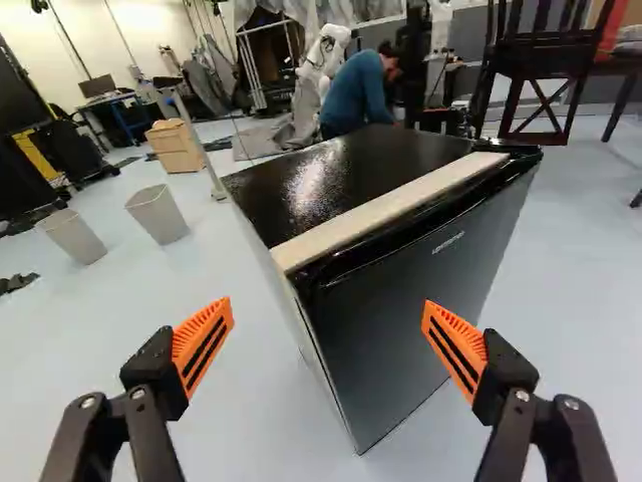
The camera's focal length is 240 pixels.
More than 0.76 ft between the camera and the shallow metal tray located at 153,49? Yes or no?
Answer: shallow metal tray not found
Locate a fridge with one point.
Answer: 401,311
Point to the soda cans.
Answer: not found
